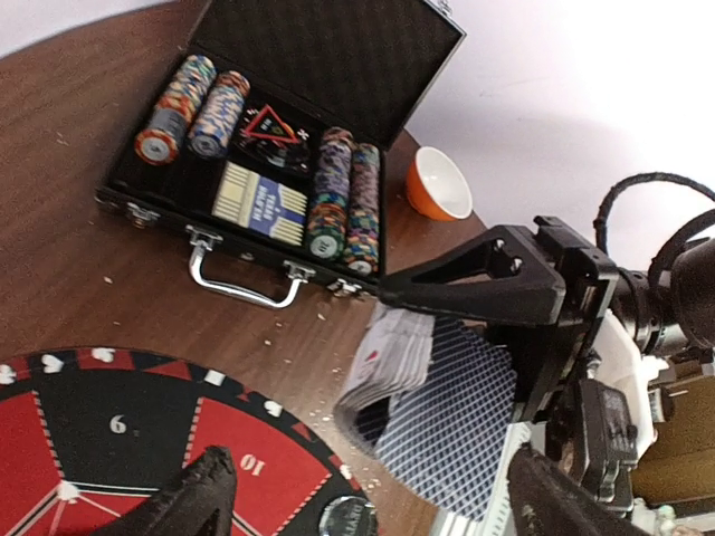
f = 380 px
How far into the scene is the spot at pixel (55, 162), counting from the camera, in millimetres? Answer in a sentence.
The estimated depth of the spot at pixel (55, 162) from the camera is 242 millimetres.
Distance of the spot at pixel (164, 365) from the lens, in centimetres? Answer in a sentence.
Relative to the camera, the spot at pixel (164, 365) sits at a depth of 26.0 centimetres.
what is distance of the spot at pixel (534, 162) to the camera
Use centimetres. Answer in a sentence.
The spot at pixel (534, 162) sits 61.9 centimetres from the camera.
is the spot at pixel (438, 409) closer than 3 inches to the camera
No.
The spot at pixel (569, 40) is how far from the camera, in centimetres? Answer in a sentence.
The estimated depth of the spot at pixel (569, 40) from the camera is 44.6 centimetres.
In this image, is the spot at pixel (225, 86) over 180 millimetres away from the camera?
Yes.
